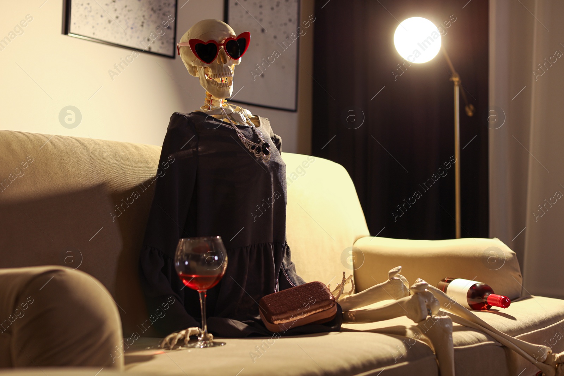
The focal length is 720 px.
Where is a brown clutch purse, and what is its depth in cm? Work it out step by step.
Location: (298, 307)
Opposite edges: (260, 314), (334, 299)
Size in pixels = √((334 − 260)² + (314 − 299)²) = 76 px
True size ≈ 17.7 cm
Depth = focal length × true size / size in pixels = 720 × 17.7 / 76 = 167.7 cm
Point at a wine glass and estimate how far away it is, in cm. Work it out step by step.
Location: (201, 273)
Opposite edges: (199, 237), (204, 346)
Size in pixels = √((204 − 199)² + (346 − 237)²) = 109 px
True size ≈ 22.2 cm
Depth = focal length × true size / size in pixels = 720 × 22.2 / 109 = 146.6 cm
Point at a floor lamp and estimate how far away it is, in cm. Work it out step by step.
Location: (424, 50)
Opposite edges: (416, 17), (459, 236)
Size in pixels = √((459 − 416)² + (236 − 17)²) = 223 px
True size ≈ 80.4 cm
Depth = focal length × true size / size in pixels = 720 × 80.4 / 223 = 259.6 cm
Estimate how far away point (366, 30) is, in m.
3.053
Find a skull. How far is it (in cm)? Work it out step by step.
Location: (217, 67)
Opposite edges: (202, 20), (220, 98)
Size in pixels = √((220 − 202)² + (98 − 20)²) = 80 px
True size ≈ 20.9 cm
Depth = focal length × true size / size in pixels = 720 × 20.9 / 80 = 188.1 cm
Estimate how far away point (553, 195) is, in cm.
257.4
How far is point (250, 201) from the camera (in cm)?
182.4
